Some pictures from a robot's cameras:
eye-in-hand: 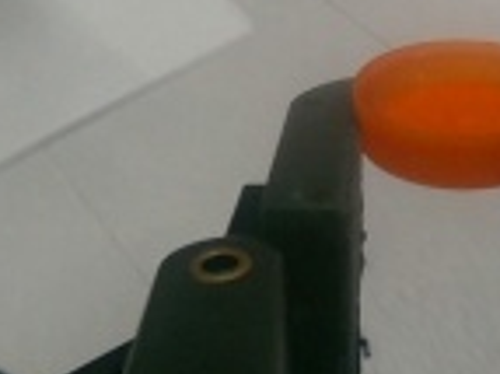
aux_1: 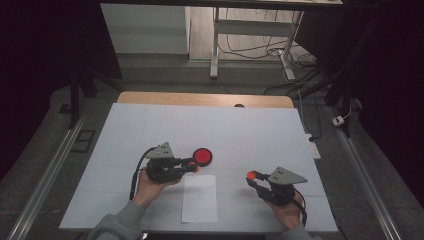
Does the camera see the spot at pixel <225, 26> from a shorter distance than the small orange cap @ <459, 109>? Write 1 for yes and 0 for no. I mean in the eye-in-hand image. 0
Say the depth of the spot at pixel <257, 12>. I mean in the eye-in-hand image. about 228 mm
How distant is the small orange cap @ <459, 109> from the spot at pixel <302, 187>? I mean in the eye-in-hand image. about 36 mm
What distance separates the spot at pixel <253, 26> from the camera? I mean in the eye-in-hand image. about 223 mm
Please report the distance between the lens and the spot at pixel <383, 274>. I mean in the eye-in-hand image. about 169 mm
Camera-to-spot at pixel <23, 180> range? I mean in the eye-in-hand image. about 195 mm
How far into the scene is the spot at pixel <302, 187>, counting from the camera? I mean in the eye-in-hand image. about 78 mm
